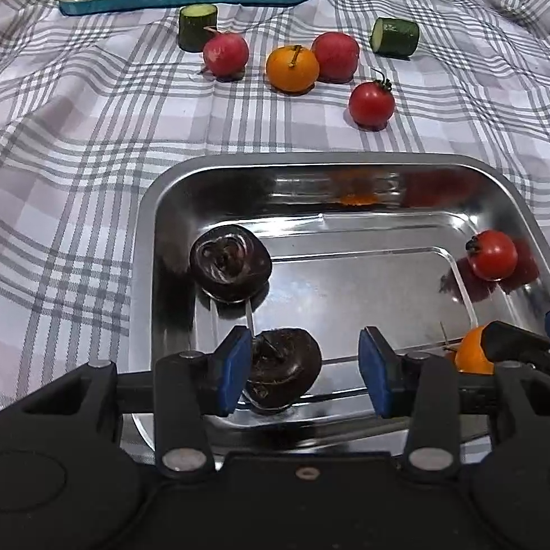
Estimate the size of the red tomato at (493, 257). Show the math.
Actual size: about 3.4 cm
Edges: (493, 229), (493, 282)
Apparent size = 282 - 229 = 53 px
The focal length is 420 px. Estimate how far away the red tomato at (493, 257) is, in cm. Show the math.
Distance = focal length * actual size / apparent size = 420 * 3.4 / 53 = 26.9 cm
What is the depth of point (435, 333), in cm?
24.3
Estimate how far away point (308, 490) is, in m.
0.054
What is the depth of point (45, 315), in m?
0.172
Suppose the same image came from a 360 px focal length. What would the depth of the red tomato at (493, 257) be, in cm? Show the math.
Distance = focal length * actual size / apparent size = 360 * 3.4 / 53 = 23.1 cm
